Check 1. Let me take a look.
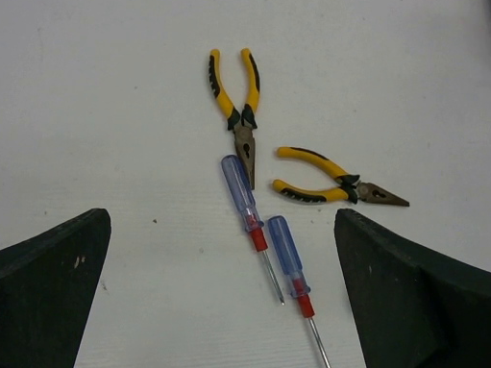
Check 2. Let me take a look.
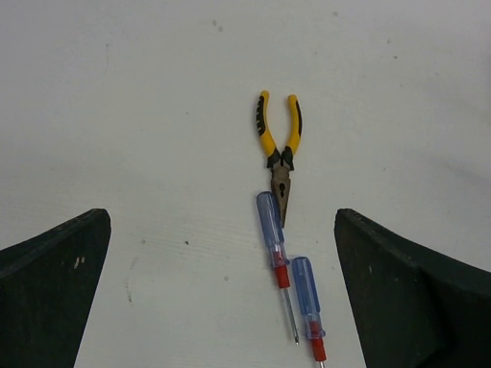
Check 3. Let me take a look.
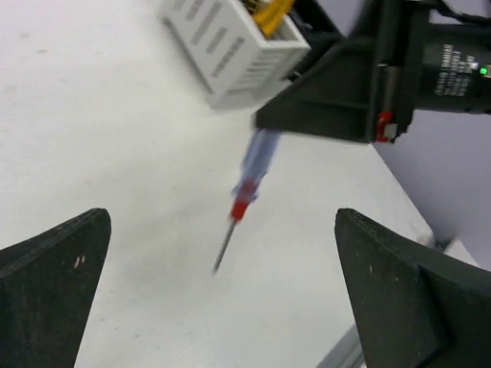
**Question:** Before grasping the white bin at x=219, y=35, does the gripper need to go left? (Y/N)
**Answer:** Y

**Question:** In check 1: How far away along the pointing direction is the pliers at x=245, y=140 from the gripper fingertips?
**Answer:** 20 cm forward.

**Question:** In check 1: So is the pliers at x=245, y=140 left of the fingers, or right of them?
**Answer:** Easy: right.

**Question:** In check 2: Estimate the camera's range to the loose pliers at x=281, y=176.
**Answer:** I'd estimate 42 cm.

